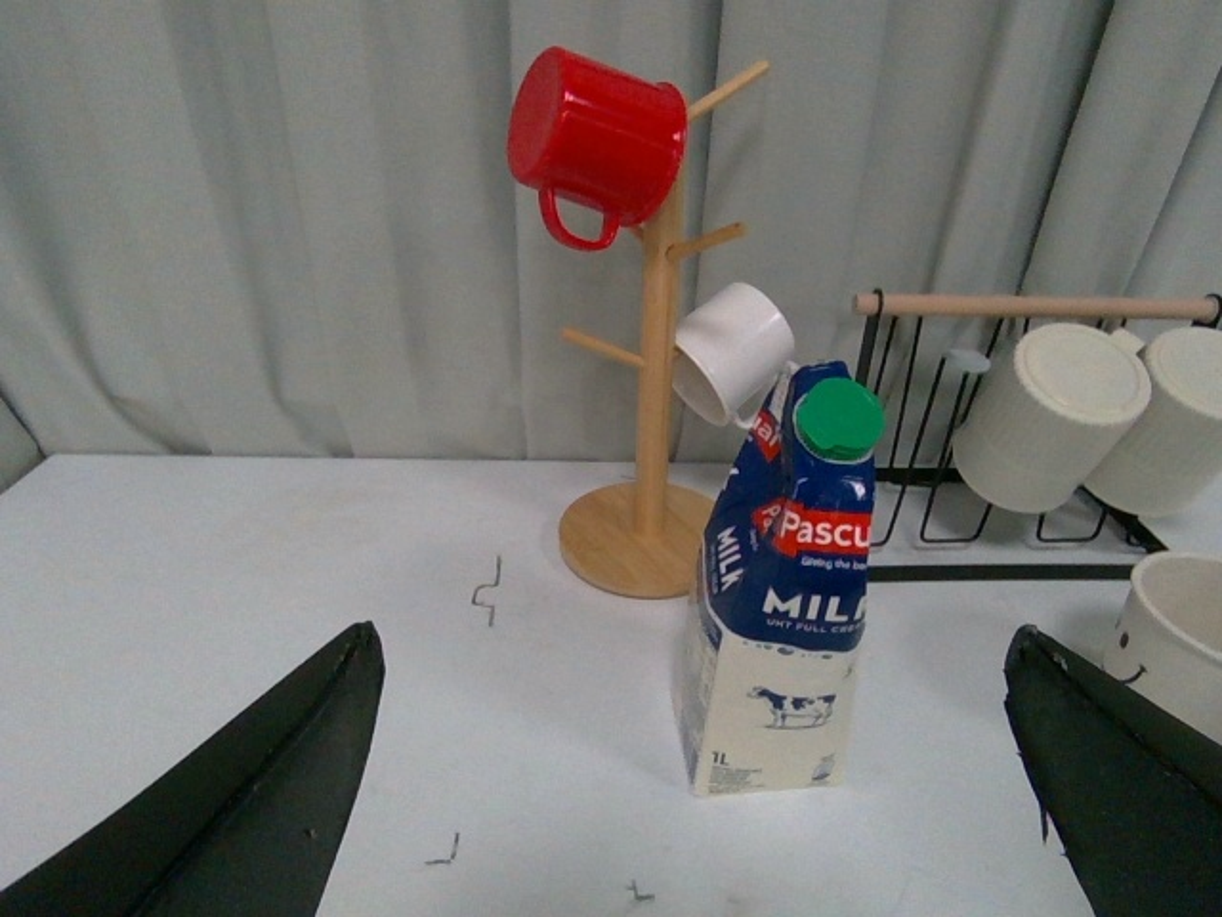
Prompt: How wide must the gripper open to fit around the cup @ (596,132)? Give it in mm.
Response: 88mm.

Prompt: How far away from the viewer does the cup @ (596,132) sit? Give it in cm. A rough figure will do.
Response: 36cm.

